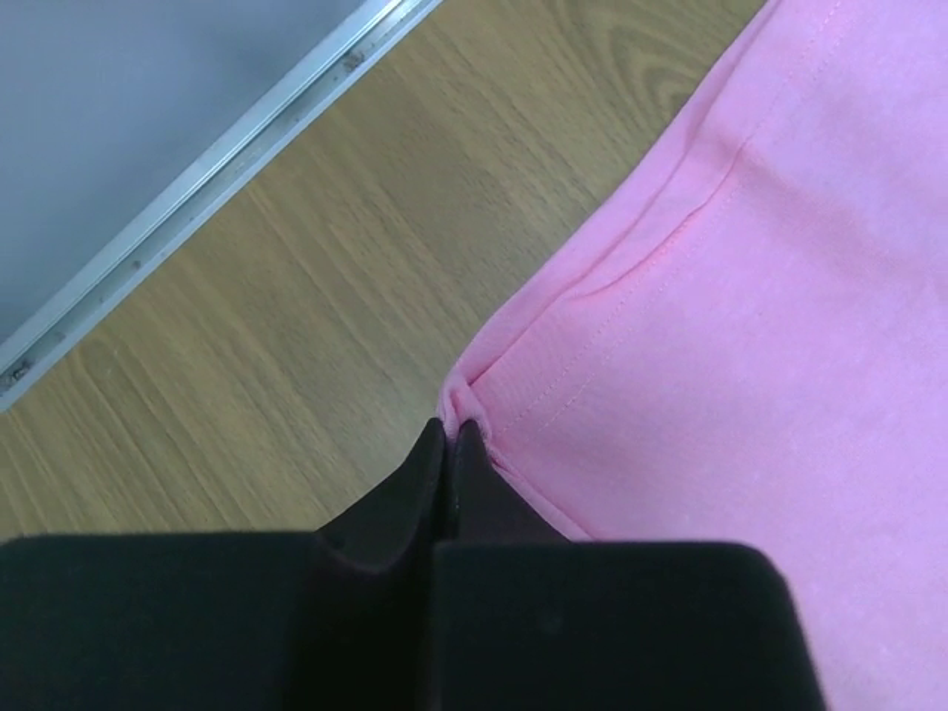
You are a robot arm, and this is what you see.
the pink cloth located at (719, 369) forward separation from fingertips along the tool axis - 0.9 in
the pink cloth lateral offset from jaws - right by 3.0 in
